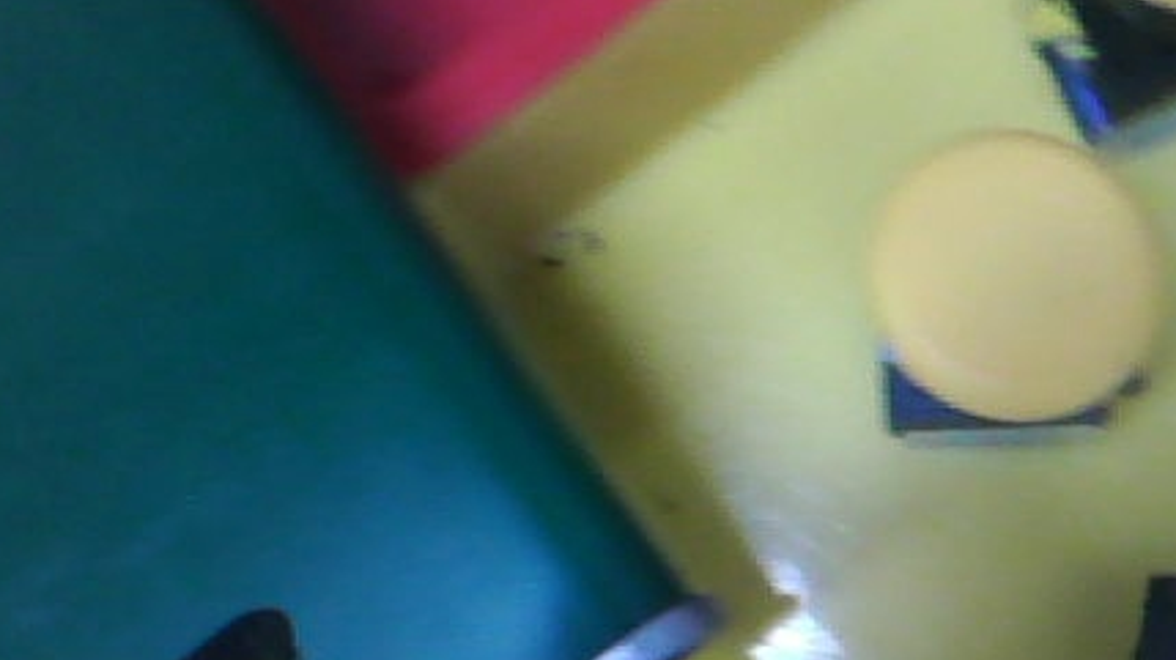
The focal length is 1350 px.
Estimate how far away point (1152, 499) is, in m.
0.240
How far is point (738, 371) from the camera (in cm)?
25.4
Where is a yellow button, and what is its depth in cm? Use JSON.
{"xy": [1015, 253], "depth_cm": 17.4}
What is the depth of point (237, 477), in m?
0.194
